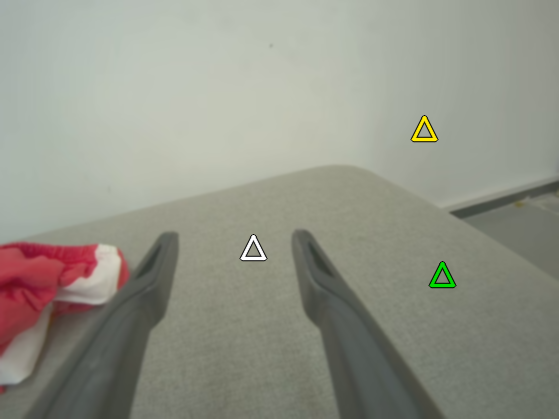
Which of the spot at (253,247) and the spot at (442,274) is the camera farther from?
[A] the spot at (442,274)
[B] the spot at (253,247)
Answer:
B
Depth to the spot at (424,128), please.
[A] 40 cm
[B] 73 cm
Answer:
B
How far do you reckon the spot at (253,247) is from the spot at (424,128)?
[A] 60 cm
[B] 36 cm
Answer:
A
